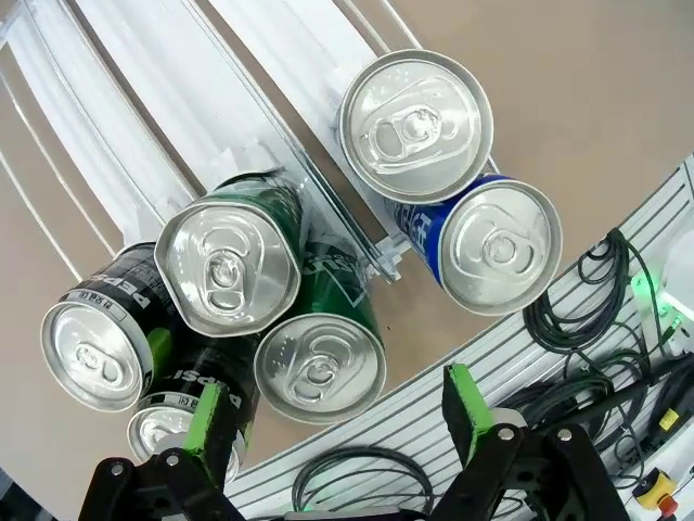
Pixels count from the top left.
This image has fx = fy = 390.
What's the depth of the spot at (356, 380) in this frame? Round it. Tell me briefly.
Roughly 15 cm.
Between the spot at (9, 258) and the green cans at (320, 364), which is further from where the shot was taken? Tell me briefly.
The spot at (9, 258), it's more distant.
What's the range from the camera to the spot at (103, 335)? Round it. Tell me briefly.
13 cm.
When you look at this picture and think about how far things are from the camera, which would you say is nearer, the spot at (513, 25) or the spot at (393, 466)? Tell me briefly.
Closer: the spot at (513, 25)
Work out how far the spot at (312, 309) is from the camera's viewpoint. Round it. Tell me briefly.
I'd say 14 cm.
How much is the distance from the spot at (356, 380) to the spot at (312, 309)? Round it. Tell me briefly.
About 3 cm apart.
